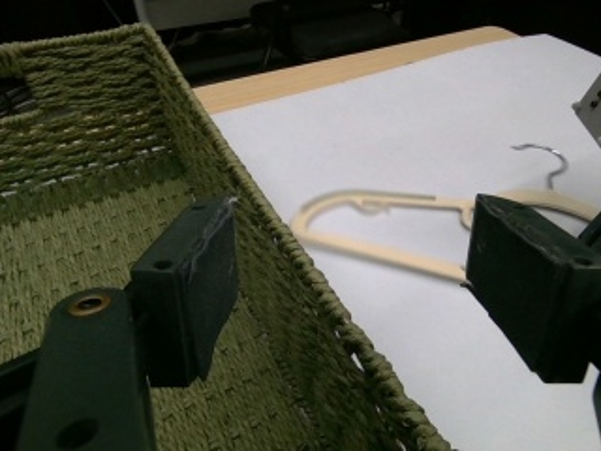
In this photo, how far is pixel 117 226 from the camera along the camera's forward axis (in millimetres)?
329

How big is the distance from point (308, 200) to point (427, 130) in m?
0.171

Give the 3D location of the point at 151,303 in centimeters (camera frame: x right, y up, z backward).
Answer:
(-2.6, -1.4, -7.4)

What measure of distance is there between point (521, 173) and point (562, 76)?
10.04 inches

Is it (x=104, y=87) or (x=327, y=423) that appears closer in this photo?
(x=327, y=423)

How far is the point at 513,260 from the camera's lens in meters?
0.084

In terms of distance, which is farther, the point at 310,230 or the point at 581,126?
the point at 581,126

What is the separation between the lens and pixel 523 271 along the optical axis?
0.081 m

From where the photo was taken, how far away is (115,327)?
0.217 ft

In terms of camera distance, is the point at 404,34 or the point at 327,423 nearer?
the point at 327,423

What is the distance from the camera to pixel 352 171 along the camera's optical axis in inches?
15.06

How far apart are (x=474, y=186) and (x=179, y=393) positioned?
297 mm

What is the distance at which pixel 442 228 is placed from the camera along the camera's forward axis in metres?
0.333

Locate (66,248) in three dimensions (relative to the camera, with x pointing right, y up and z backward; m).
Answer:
(-0.172, -0.017, -0.313)

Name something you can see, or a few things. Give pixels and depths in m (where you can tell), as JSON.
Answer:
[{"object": "hanger", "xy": [382, 256]}, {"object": "basket", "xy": [72, 141], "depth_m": 0.344}]

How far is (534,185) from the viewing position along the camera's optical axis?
372 mm

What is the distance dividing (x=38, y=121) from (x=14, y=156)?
3.7 cm

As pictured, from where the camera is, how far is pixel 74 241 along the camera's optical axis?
31.9 centimetres
